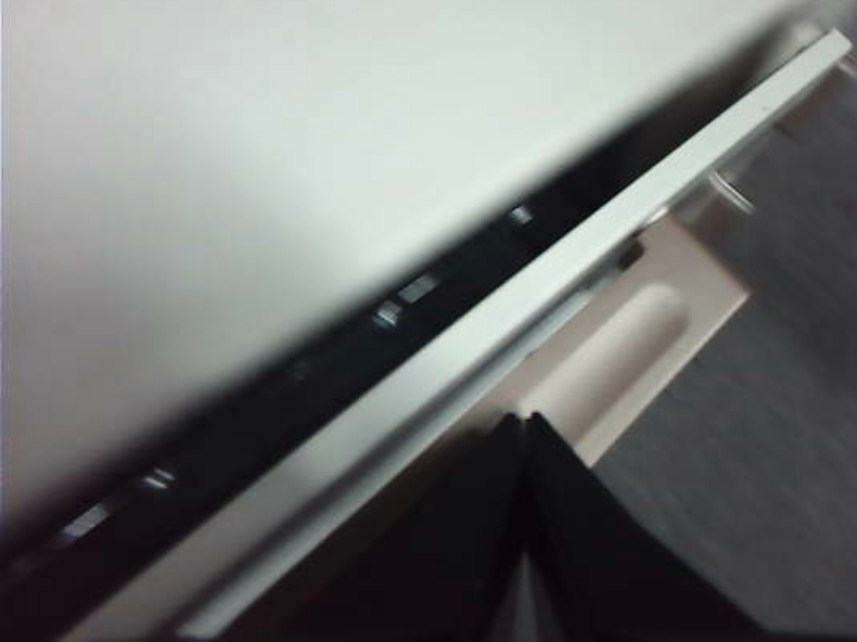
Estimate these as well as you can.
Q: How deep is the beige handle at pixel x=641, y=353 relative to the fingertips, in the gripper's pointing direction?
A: 18 millimeters
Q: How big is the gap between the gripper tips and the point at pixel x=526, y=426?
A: 10 millimeters
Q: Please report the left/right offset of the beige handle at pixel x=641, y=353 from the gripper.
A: Right 21 millimeters
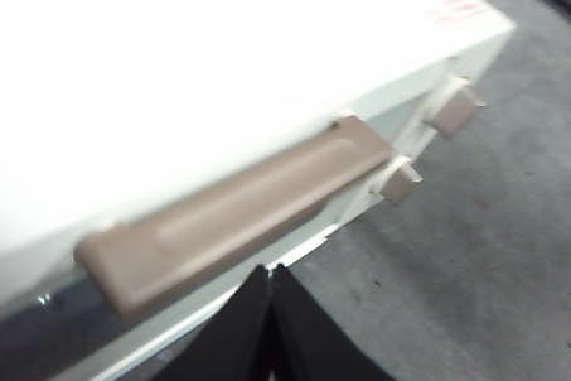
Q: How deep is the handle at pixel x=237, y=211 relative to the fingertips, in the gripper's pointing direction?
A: 74 millimeters
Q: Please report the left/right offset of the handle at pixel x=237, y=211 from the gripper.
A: Left 13 millimeters
